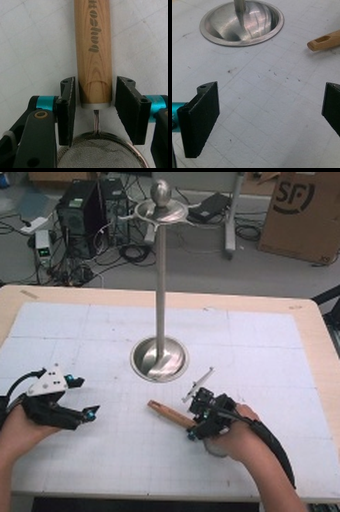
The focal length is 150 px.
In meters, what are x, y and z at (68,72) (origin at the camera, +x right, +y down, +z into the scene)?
(-0.011, -0.008, 0.108)

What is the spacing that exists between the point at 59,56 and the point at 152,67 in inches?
2.56

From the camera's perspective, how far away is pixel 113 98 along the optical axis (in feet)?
0.324

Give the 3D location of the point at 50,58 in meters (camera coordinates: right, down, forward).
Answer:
(-0.024, -0.018, 0.108)

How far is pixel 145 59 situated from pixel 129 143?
57mm

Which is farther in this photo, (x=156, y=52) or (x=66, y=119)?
(x=156, y=52)

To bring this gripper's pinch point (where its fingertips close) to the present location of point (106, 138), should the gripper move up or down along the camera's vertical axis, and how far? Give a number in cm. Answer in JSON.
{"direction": "down", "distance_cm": 2.3}

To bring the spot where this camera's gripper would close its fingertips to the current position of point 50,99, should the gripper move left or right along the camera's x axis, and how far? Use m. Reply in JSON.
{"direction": "left", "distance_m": 0.021}

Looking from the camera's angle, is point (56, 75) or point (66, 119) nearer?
point (66, 119)

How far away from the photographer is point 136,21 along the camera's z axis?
0.350ft

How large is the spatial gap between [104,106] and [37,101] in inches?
1.40

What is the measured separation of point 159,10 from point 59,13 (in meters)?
0.070

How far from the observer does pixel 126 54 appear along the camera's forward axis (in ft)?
0.348

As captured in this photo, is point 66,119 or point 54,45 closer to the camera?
point 66,119

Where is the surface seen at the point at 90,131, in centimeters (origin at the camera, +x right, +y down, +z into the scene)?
(0.4, 3.2, 10.2)

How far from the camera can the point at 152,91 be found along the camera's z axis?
0.342ft

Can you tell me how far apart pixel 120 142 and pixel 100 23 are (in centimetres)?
6.7

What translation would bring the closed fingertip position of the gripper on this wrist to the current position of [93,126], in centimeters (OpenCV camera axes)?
(0.1, 2.2, -0.7)

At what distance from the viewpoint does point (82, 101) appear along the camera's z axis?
0.283 feet

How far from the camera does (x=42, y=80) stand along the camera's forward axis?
0.355ft

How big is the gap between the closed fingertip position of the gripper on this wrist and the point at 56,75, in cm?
3.0

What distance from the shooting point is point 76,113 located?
107mm

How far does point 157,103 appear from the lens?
0.225 ft

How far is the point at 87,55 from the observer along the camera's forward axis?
0.275 feet
